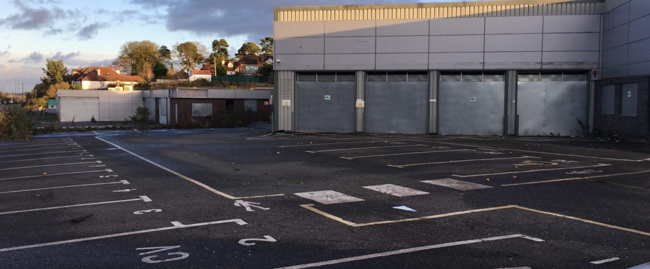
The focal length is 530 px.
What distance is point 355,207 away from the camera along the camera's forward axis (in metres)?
9.32

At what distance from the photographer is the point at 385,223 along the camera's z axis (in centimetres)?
803

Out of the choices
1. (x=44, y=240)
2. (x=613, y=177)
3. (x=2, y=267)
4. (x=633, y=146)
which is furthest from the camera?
(x=633, y=146)

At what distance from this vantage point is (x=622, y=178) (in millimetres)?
12602

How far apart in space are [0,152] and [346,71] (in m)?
19.2

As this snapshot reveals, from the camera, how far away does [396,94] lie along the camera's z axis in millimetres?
32875

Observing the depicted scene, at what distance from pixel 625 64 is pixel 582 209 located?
21408mm

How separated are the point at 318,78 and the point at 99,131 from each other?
18.7 metres

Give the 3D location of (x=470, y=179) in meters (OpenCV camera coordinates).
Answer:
(3.47, 1.08, 12.58)

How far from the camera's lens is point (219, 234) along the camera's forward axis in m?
7.34

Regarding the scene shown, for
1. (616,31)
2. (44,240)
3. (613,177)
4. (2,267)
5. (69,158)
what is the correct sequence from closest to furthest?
(2,267)
(44,240)
(613,177)
(69,158)
(616,31)

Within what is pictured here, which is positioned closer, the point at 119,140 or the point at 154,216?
the point at 154,216

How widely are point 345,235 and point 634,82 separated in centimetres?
2380

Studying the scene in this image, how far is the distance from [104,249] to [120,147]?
18.6m

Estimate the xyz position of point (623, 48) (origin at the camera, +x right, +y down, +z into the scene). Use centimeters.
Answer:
(1523, -438, 2694)

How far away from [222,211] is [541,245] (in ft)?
16.4

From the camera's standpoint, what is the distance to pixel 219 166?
15602mm

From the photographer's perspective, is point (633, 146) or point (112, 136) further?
point (112, 136)

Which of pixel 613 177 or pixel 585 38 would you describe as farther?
pixel 585 38

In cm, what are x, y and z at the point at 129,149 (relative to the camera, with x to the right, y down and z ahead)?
(-837, 64, 2255)

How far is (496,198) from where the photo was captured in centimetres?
1007

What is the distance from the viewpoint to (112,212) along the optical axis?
352 inches

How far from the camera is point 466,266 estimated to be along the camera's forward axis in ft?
19.2
